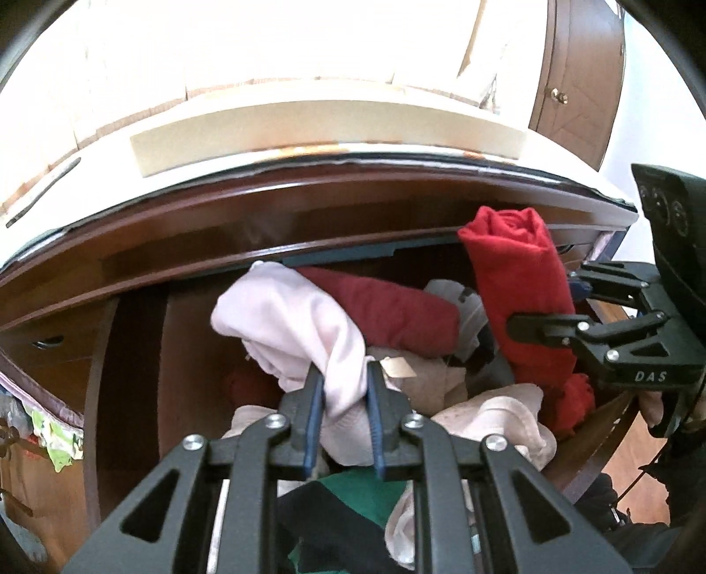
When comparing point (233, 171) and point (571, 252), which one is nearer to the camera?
point (233, 171)

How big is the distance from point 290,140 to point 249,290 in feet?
0.288

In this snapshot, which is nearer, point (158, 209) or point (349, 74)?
point (158, 209)

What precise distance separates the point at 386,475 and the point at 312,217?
119mm

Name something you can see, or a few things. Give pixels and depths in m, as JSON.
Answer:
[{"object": "wooden drawer", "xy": [132, 375], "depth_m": 0.142}]

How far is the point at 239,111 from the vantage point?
0.108 m

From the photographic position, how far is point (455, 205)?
155 mm

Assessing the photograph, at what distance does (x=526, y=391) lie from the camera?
145 mm

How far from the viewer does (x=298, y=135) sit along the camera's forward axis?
130 mm

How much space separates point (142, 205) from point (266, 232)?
67 mm

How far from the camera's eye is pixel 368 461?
102 millimetres

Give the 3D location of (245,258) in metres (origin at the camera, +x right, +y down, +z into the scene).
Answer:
(-0.056, -0.025, 0.144)

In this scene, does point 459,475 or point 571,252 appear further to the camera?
point 571,252

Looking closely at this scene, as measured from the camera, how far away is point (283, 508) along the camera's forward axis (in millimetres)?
85

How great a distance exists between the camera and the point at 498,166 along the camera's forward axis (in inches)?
5.75

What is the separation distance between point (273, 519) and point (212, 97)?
0.410 metres

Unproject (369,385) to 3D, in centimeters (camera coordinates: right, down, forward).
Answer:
(0.9, 3.2, 10.0)

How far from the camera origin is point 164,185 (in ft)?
0.316
